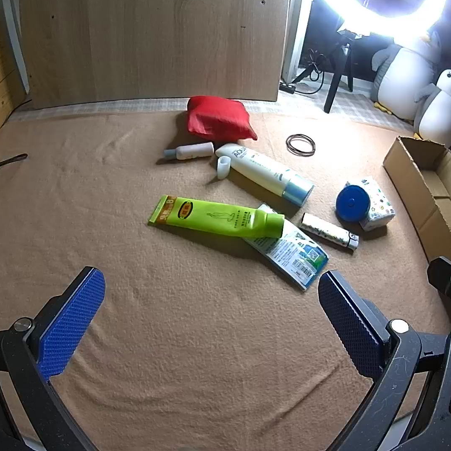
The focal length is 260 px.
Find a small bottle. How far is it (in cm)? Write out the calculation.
Pixel: (195, 150)
Edge pixels: (164, 155), (214, 148)
Size in pixels = sqrt((214 - 164)**2 + (155 - 148)**2) = 50 px
True size ~ 7.3 cm
Depth = focal length * true size / size in pixels = 260 * 7.3 / 50 = 38.0 cm
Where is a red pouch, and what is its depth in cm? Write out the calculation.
Pixel: (214, 118)
Edge pixels: (187, 119), (249, 119)
Size in pixels = 249 - 187 = 62 px
True size ~ 9.5 cm
Depth = focal length * true size / size in pixels = 260 * 9.5 / 62 = 39.8 cm
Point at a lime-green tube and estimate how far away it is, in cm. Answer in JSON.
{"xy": [207, 216], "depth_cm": 29.7}
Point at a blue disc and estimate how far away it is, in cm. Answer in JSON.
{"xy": [352, 199], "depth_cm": 30.8}
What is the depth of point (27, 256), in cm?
26.1
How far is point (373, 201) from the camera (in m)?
0.305
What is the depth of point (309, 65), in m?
0.517
